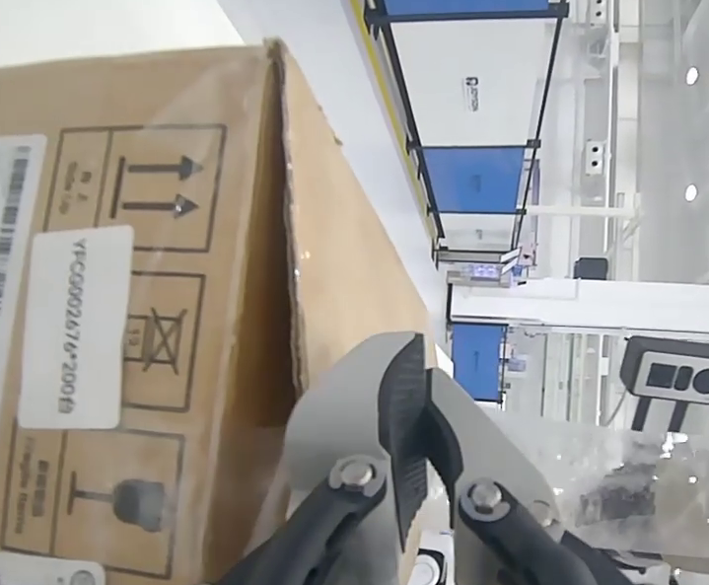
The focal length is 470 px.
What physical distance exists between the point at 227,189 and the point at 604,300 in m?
5.61

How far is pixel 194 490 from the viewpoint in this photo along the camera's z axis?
105mm

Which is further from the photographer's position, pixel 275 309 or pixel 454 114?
pixel 454 114

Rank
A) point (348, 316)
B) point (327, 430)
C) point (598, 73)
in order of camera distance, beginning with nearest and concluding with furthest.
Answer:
1. point (327, 430)
2. point (348, 316)
3. point (598, 73)

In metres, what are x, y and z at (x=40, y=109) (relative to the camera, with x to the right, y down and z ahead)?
(-0.087, -0.050, 0.149)

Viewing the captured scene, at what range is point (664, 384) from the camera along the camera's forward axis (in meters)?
0.26

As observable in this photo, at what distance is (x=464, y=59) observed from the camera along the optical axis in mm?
3205

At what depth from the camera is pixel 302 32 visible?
2.23 meters

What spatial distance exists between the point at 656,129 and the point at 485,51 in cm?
424.9

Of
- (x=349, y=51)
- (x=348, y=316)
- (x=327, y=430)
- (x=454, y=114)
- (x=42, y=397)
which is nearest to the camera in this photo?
(x=327, y=430)

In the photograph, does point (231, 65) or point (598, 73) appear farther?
point (598, 73)

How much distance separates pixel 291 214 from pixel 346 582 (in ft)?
0.29

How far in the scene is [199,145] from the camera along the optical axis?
13.2 cm

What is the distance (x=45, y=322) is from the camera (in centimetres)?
12.8

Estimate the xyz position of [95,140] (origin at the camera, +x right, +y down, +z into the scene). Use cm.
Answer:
(-6.9, -4.0, 14.1)

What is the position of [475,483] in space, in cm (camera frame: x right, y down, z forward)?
(2.3, 3.7, 8.4)

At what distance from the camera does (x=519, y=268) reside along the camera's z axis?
20.143ft

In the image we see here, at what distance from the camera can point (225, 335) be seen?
11.5 cm

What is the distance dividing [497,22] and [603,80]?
385.6 centimetres

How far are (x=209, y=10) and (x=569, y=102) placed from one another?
21.473 feet

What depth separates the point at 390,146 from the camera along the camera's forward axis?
148.99 inches

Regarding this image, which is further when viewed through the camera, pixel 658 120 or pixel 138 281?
pixel 658 120

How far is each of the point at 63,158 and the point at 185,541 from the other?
0.349 ft
